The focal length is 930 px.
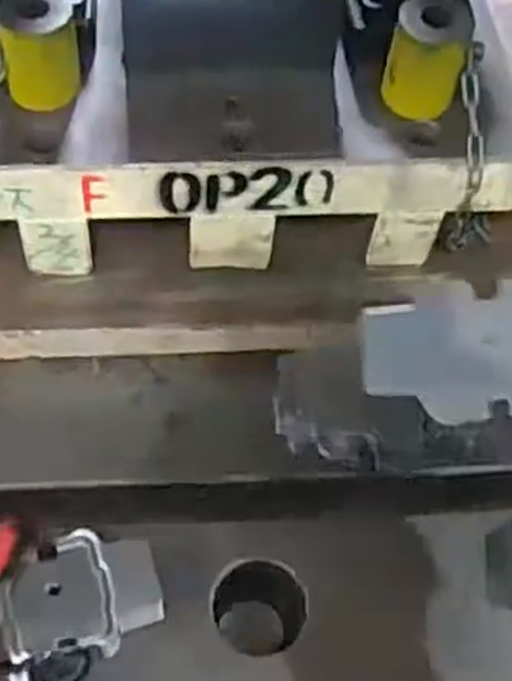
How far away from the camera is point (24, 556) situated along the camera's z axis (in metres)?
0.489

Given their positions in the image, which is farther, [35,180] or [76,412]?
[76,412]

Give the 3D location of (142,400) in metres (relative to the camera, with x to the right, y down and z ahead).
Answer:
(-0.070, 0.037, 0.575)

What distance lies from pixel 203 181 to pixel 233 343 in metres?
0.105

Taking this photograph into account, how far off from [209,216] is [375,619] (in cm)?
24.7

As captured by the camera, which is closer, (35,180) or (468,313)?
(468,313)

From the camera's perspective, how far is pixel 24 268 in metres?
0.574

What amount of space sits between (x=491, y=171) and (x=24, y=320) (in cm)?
29.0

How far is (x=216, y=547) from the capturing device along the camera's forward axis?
520 mm

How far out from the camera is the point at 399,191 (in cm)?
54.3

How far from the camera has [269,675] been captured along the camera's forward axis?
506 mm

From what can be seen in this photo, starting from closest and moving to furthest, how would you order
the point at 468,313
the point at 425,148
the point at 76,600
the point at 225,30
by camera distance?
1. the point at 468,313
2. the point at 76,600
3. the point at 425,148
4. the point at 225,30

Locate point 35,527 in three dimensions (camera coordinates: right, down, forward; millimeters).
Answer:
(-118, 100, 496)

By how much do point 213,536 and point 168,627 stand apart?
0.054m

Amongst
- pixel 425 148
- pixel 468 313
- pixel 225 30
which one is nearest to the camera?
pixel 468 313

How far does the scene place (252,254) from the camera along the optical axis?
0.579 m

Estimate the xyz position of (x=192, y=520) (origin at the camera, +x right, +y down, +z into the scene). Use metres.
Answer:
(-0.036, 0.100, 0.521)

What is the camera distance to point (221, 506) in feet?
1.734

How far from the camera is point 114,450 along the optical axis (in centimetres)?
56.9

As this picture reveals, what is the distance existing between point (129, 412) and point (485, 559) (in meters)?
0.225

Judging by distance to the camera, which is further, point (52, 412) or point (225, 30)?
point (225, 30)

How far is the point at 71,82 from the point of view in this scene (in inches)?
20.98

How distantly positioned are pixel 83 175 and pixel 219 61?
0.261 metres
